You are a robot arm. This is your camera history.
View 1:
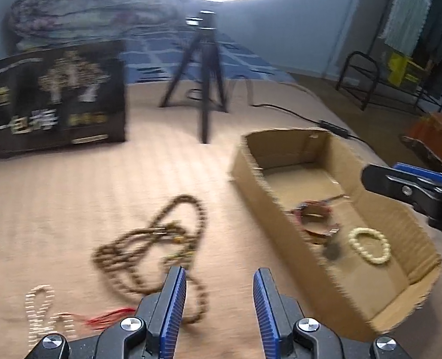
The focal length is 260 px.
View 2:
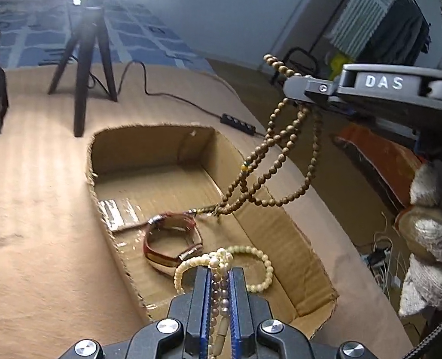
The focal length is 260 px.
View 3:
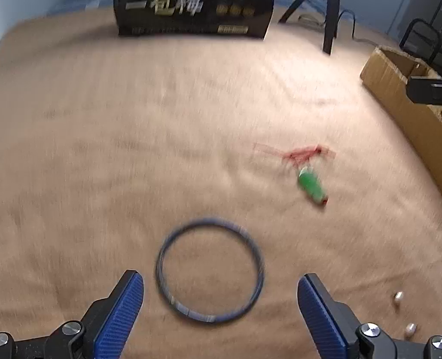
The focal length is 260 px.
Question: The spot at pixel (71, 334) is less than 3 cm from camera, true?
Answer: No.

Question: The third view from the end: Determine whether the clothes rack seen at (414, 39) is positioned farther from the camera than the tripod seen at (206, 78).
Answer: Yes.

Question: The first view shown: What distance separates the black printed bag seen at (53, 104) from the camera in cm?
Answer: Around 30.2 cm.

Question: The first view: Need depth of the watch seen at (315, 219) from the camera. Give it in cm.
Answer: Around 30.6 cm.

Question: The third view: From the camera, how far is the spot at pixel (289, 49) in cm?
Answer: Around 37.1 cm.

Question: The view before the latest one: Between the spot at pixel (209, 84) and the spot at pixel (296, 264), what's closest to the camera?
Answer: The spot at pixel (296, 264).

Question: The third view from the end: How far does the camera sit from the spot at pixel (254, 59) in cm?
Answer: Around 88.2 cm.

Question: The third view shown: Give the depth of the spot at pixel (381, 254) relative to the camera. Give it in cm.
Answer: Around 18.2 cm.

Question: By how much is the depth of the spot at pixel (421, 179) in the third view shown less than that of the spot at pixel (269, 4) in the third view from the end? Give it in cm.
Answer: 124.8 cm.

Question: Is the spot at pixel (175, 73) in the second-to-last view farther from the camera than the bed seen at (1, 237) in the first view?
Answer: Yes.

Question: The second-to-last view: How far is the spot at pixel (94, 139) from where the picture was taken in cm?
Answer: Around 23.7 cm.

